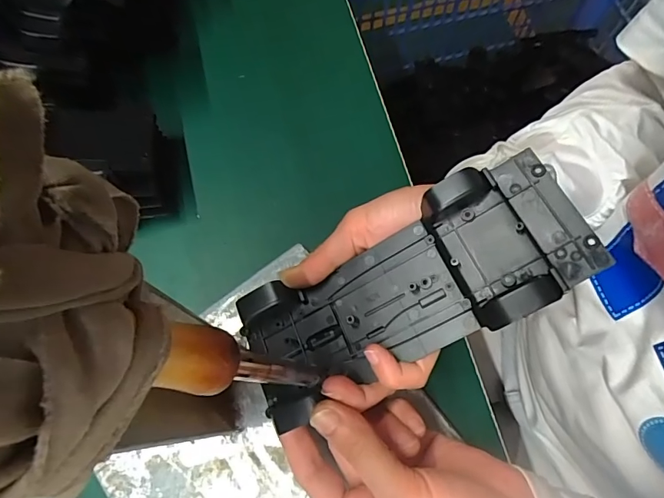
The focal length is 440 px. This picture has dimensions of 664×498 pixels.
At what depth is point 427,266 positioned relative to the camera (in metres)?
0.243

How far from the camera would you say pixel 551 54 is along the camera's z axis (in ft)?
3.801

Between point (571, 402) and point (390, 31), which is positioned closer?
point (571, 402)

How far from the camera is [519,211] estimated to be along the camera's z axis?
0.743 feet

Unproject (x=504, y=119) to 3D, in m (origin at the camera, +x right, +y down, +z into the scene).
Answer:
(0.462, -0.346, 1.187)

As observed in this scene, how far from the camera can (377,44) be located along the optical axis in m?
1.064

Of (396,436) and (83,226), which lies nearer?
(83,226)

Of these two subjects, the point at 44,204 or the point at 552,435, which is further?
the point at 552,435

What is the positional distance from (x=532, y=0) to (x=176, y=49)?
101.0 cm

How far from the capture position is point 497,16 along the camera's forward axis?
1.092 m

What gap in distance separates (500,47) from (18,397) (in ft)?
4.436

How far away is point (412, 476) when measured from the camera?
0.209 m

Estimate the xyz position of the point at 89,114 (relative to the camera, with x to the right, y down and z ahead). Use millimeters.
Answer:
(-178, -99, 327)

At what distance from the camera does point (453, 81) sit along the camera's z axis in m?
1.157

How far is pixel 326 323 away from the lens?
0.847 feet

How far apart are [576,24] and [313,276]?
50.04 inches

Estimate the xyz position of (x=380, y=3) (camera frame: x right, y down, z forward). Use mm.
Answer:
(105, -526, 951)

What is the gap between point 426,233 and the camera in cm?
24.8

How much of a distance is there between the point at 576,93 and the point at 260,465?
34.8 centimetres

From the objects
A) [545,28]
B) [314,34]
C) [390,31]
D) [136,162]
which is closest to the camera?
[136,162]

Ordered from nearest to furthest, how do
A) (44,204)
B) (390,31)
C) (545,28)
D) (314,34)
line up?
1. (44,204)
2. (314,34)
3. (390,31)
4. (545,28)

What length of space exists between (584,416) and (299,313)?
239 millimetres

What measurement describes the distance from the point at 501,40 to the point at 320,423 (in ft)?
4.061
